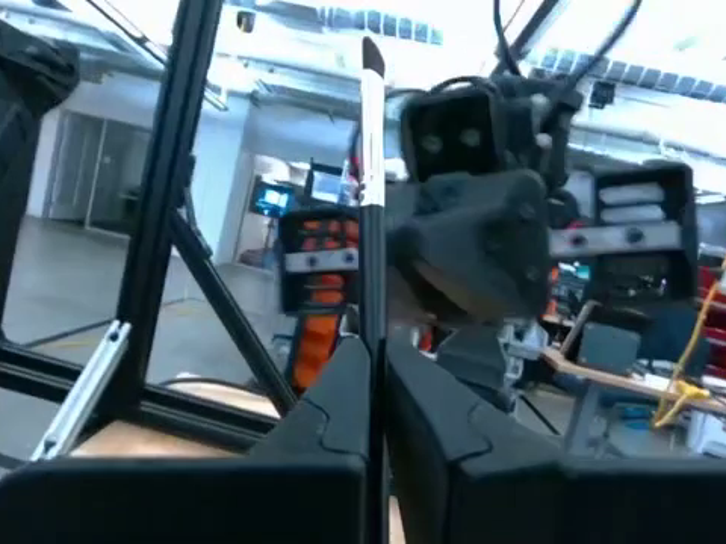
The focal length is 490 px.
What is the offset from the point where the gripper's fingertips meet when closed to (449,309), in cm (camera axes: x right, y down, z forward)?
(3.0, -0.5, 7.8)

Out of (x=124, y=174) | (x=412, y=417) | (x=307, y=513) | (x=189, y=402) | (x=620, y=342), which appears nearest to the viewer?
(x=307, y=513)

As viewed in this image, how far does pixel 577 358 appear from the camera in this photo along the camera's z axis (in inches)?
82.34

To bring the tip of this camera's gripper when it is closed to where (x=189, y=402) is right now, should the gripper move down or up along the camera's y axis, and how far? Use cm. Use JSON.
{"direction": "down", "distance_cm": 13.1}

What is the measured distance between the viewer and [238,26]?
4.206 metres

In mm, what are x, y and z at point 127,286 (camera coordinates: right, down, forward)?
(-242, 15, 486)

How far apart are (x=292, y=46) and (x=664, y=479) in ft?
15.263

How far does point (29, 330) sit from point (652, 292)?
128.98 inches

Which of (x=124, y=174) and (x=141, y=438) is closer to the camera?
(x=141, y=438)

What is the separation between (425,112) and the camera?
0.748ft

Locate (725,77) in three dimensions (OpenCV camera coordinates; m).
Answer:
(2.561, -1.381, 3.682)

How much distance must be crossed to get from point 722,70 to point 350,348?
4609mm

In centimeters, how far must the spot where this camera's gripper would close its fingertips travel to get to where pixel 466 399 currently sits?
3.7

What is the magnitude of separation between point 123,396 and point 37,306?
129.01 inches

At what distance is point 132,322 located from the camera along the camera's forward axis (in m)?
0.490

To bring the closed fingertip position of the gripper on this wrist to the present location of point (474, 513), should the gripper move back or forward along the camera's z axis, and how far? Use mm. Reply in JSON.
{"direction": "back", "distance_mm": 55}

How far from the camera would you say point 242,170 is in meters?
4.611

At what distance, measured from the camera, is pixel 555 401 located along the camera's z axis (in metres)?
3.615

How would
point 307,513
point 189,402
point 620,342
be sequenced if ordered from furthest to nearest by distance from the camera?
point 620,342 > point 189,402 > point 307,513

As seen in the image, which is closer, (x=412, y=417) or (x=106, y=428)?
(x=412, y=417)

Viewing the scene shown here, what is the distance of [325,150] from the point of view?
4.640 m

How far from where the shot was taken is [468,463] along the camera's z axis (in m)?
0.058

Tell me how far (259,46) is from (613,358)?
12.189 feet

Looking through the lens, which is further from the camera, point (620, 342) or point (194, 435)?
point (620, 342)

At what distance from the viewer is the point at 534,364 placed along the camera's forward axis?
2.122m

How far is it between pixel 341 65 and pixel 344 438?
450.7cm

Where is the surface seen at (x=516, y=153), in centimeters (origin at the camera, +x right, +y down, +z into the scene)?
(6.8, -5.3, 22.6)
